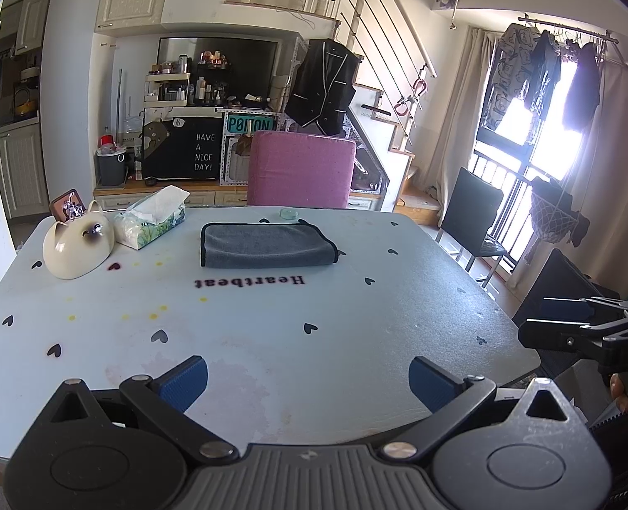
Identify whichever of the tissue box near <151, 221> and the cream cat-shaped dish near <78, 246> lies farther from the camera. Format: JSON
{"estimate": "tissue box"}

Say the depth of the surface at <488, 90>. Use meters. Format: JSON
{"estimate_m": 2.393}

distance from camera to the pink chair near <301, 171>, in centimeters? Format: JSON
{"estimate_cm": 211.4}

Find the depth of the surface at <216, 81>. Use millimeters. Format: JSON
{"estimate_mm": 1963}

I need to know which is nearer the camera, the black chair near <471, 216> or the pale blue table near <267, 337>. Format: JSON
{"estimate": "pale blue table"}

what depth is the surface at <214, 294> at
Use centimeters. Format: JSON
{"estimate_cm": 54.4}

